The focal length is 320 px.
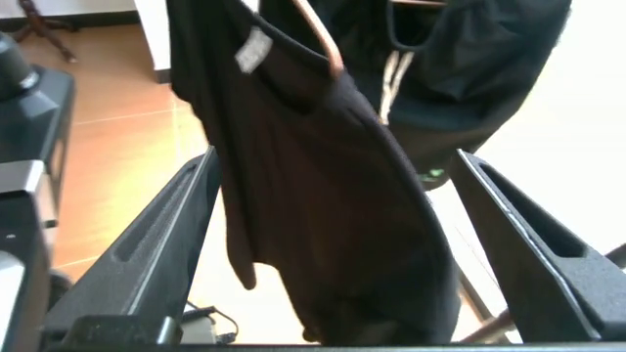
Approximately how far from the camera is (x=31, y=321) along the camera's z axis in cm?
33.4

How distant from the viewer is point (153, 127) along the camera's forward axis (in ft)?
5.228

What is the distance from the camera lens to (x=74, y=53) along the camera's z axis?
6.444ft

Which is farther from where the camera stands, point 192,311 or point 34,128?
point 192,311

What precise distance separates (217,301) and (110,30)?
210.7 cm

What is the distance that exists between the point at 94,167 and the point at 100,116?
36.5 cm

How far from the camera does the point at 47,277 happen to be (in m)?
0.374

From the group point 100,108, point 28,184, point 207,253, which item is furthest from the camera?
point 100,108

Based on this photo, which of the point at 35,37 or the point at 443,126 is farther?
the point at 35,37

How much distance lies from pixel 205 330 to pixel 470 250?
0.922 metres

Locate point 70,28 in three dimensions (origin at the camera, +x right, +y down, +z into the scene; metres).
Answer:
(-1.582, -1.005, 2.105)

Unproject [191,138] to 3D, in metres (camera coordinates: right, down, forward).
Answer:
(-0.571, -0.195, 1.561)

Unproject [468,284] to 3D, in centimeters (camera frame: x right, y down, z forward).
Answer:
(55.3, 36.4, 106.5)

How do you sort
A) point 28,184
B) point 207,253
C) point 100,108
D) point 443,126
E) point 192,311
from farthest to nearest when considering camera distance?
point 100,108 > point 207,253 > point 192,311 > point 443,126 > point 28,184

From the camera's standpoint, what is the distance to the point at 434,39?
1.409ft

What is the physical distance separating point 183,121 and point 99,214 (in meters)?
0.607

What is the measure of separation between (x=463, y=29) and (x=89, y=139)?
1.669 meters

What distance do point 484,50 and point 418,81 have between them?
9.8 centimetres

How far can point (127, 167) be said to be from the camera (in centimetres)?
141.9

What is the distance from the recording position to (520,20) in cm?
40.9

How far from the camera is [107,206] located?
1.286m

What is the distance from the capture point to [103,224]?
1.234m

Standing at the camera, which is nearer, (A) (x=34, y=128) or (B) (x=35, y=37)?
(A) (x=34, y=128)
